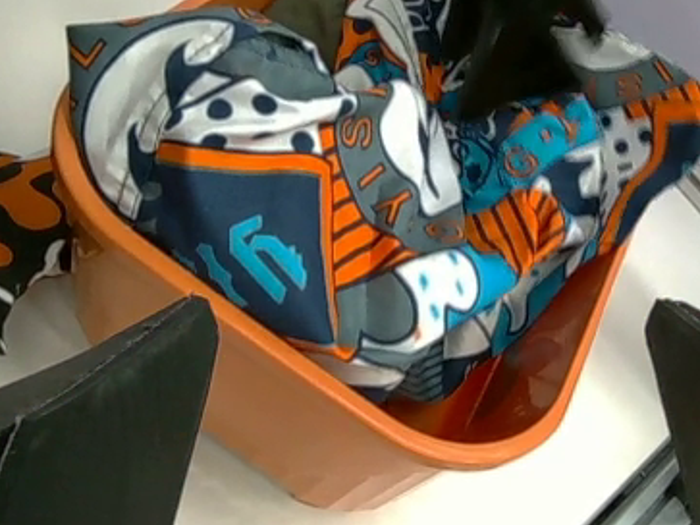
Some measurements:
depth of the spot at (118, 66)
Round it. Tell me briefly. Answer: The depth is 0.32 meters.
depth of the spot at (471, 12)
Round it. Tell me briefly. Answer: The depth is 0.43 meters.
depth of the spot at (182, 170)
Round it. Tell me briefly. Answer: The depth is 0.30 meters.
depth of the spot at (490, 120)
Round it. Tell me briefly. Answer: The depth is 0.44 meters.
depth of the spot at (182, 55)
Round it. Tell me briefly. Answer: The depth is 0.31 meters.
depth of the spot at (309, 29)
Round it. Tell me briefly. Answer: The depth is 0.46 meters.
